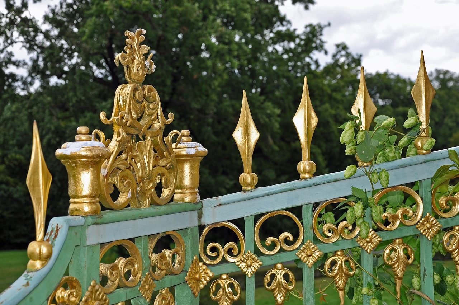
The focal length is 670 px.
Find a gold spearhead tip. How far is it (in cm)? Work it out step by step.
Location: (305, 132)
Endpoints: (305, 76), (306, 178)
Size in pixels = √((306 − 305)² + (178 − 76)²) = 102 px
True size ≈ 31.9 cm
Depth = focal length × true size / size in pixels = 670 × 31.9 / 102 = 209.5 cm
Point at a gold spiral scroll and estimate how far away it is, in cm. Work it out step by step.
Location: (121, 266)
Endpoints: (112, 291), (129, 240)
Size in pixels = √((129 − 112)² + (291 − 240)²) = 54 px
True size ≈ 14.4 cm
Depth = focal length × true size / size in pixels = 670 × 14.4 / 54 = 178.7 cm
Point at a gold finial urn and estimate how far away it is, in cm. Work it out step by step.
Location: (83, 171)
Endpoints: (82, 126), (84, 215)
Size in pixels = √((84 − 82)² + (215 − 126)²) = 89 px
True size ≈ 22.8 cm
Depth = focal length × true size / size in pixels = 670 × 22.8 / 89 = 171.6 cm
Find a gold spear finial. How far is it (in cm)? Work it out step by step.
Location: (39, 203)
Endpoints: (34, 121), (39, 268)
Size in pixels = √((39 − 34)² + (268 − 121)²) = 147 px
True size ≈ 35.3 cm
Depth = focal length × true size / size in pixels = 670 × 35.3 / 147 = 160.9 cm
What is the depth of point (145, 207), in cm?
187.0
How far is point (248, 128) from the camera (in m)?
2.08
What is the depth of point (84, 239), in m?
1.69
